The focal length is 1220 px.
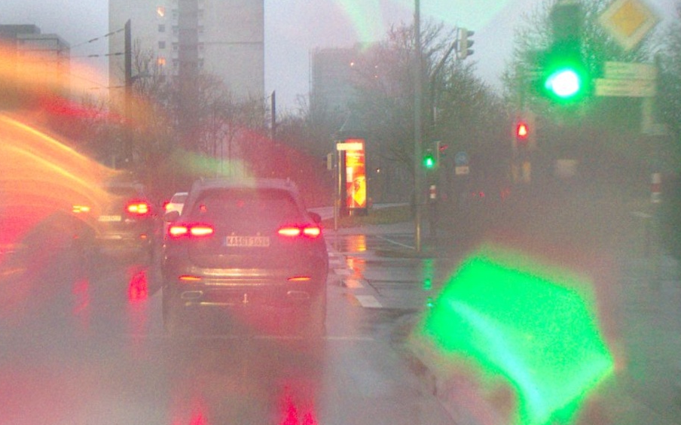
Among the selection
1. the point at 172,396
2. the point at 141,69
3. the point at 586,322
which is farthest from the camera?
the point at 141,69

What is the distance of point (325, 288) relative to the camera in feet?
41.9

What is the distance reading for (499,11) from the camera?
11.0 m

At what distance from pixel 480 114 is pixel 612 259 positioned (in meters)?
1.68

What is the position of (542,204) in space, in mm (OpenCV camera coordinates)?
(1802, -68, 10997)

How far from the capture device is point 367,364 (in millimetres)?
12714

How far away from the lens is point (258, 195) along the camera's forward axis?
499 inches

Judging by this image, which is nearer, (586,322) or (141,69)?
(586,322)

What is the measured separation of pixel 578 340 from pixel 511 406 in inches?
88.5

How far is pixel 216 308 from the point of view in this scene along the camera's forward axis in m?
12.7

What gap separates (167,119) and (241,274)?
1.72 metres

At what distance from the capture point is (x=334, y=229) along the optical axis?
12793mm

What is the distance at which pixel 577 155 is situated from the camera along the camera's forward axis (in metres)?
10.9

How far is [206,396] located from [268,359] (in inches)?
28.7

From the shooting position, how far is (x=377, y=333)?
1269 centimetres

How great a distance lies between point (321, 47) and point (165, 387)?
36.8 meters

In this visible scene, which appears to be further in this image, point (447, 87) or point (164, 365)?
point (164, 365)

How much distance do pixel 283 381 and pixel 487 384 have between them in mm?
2548

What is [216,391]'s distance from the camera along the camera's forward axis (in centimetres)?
1250

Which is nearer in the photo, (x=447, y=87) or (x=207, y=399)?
(x=447, y=87)

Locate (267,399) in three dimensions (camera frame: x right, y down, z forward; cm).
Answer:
(-76, 183, 1253)

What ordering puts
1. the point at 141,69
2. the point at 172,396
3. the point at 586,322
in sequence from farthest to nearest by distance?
the point at 141,69
the point at 172,396
the point at 586,322

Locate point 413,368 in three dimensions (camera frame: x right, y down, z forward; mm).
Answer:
(647, 1318, 10822)
